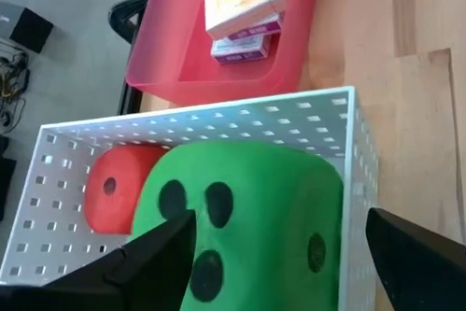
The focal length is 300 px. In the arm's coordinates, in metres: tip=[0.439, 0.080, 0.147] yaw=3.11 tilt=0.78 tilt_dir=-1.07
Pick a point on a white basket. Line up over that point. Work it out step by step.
White basket: at (312, 121)
Where the gripper would land: (287, 222)
Error right in the picture ~ -0.007 m (measured in the arm's xy plane; from this camera angle, the point appears right of the landing spot)
Error up in the picture ~ 0.073 m
Picture right, in the arm's axes = (cos(yaw), sin(yaw)) = (cos(3.11), sin(3.11)) = (-1.000, 0.032)
Picture up, in the arm's axes = (-sin(yaw), cos(yaw)) = (-0.032, -1.000)
Move = error right * picture right + error up * picture up = -0.007 * (-1.000, 0.032) + 0.073 * (-0.032, -1.000) = (0.005, -0.073) m
New position = tip + move = (0.439, 0.080) + (0.005, -0.073) = (0.444, 0.007) m
Length of the move = sqrt(0.005**2 + (-0.073)**2) = 0.073 m
Lined up before the move (within 0.02 m)? 0.073 >= 0.02, so no
